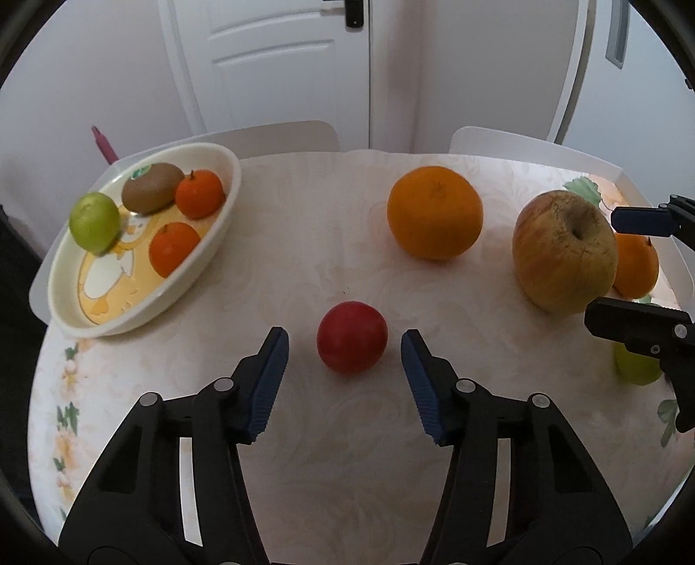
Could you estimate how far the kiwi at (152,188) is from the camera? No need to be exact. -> Around 17 centimetres.
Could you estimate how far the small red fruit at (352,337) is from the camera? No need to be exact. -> Around 11 centimetres.
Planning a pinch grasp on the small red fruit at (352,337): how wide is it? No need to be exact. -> About 3 centimetres, judging by the image.
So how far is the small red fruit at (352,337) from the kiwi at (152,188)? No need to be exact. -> Around 20 centimetres, point to point.
